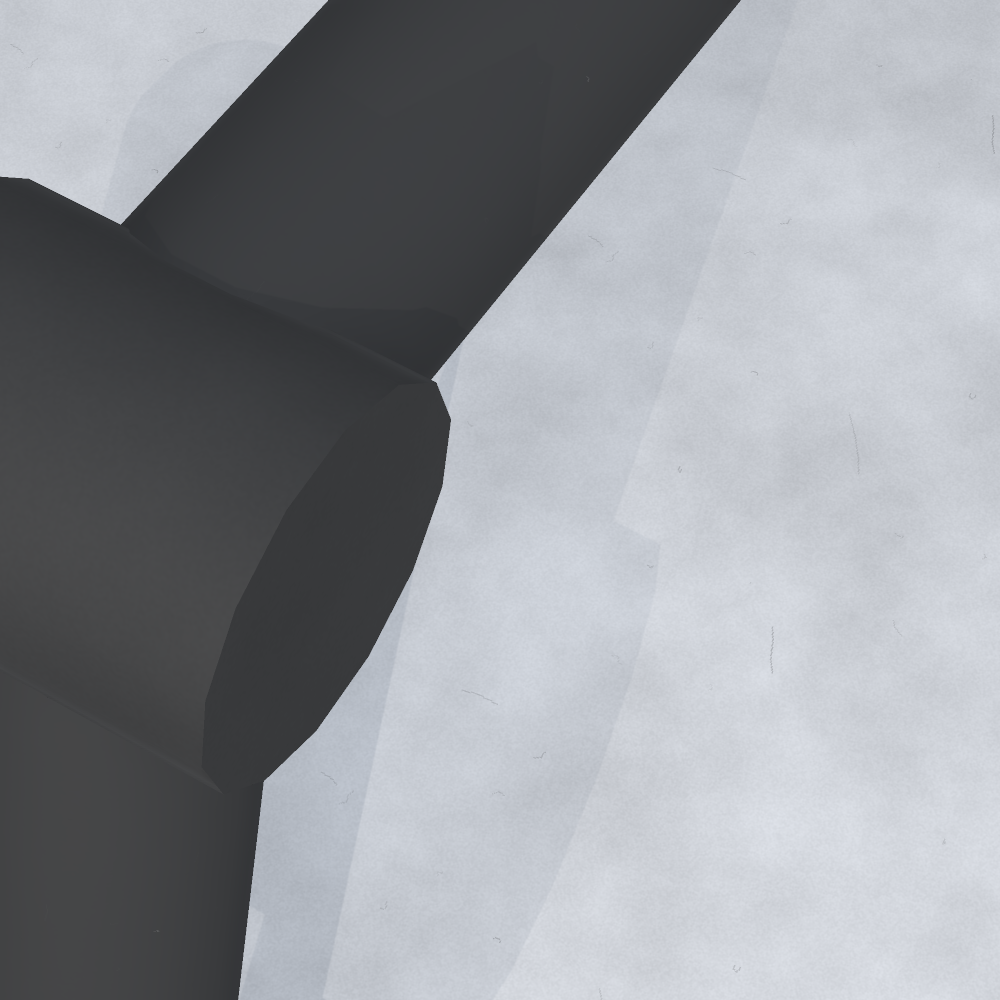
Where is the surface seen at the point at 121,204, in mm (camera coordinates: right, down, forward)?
(-112, -87, 985)

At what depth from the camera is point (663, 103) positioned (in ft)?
3.289

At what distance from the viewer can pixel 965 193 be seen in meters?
0.984

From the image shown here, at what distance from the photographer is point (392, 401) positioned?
41.7cm

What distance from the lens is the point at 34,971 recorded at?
0.478 m

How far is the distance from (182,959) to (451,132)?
0.126 meters

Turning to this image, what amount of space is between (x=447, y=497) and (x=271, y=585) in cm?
52.3

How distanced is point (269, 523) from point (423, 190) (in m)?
0.065

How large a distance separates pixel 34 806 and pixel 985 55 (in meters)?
0.623

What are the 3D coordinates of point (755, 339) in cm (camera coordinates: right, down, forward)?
(7.3, -4.6, 95.7)

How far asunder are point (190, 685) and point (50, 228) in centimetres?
6.5

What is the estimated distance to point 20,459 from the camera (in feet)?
1.344

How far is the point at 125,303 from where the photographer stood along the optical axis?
418 mm

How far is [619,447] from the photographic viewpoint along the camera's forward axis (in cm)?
93.9

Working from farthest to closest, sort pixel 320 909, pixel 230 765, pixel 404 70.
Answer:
pixel 320 909, pixel 404 70, pixel 230 765

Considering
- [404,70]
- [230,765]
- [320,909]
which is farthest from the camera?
[320,909]

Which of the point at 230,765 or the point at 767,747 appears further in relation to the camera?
the point at 767,747

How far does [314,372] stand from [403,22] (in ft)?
0.218

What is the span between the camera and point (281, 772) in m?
0.886

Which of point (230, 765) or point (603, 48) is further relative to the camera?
point (603, 48)

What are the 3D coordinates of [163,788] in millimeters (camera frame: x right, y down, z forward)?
(-45, 39, 450)

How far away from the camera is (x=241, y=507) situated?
402 millimetres
